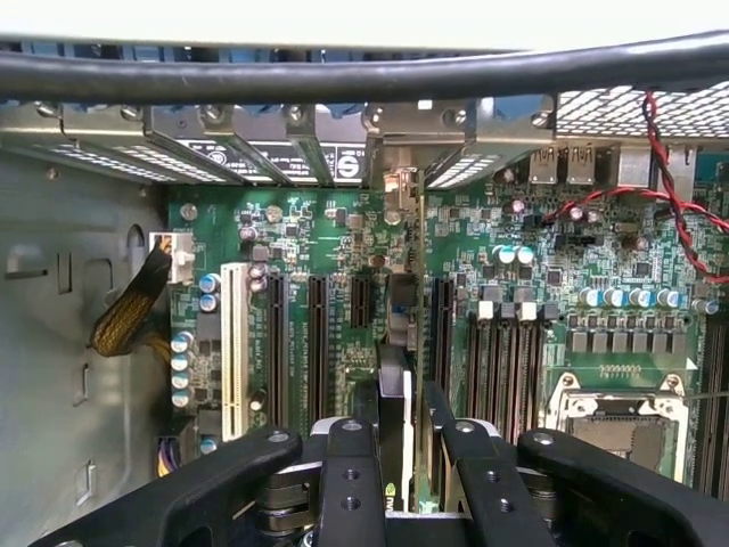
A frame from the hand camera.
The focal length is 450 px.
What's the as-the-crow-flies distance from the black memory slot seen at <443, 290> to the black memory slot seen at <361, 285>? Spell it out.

four centimetres

